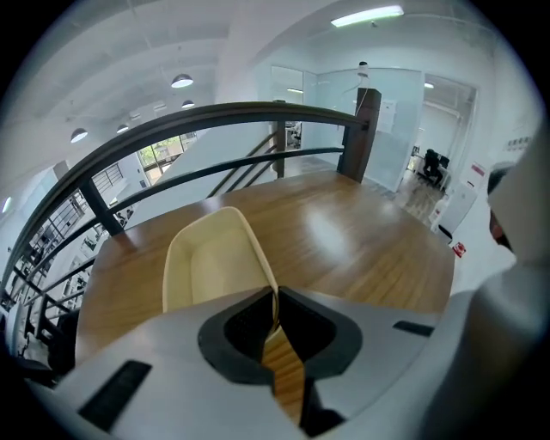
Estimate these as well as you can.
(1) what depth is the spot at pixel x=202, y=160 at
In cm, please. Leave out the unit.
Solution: 173.9
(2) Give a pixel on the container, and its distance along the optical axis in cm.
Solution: x=210, y=265, 16.6 cm
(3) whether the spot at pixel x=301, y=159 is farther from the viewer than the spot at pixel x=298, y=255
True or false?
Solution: true
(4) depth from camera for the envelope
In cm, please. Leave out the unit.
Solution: no envelope in this image
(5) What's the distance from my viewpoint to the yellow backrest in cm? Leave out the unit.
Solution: yellow backrest not found
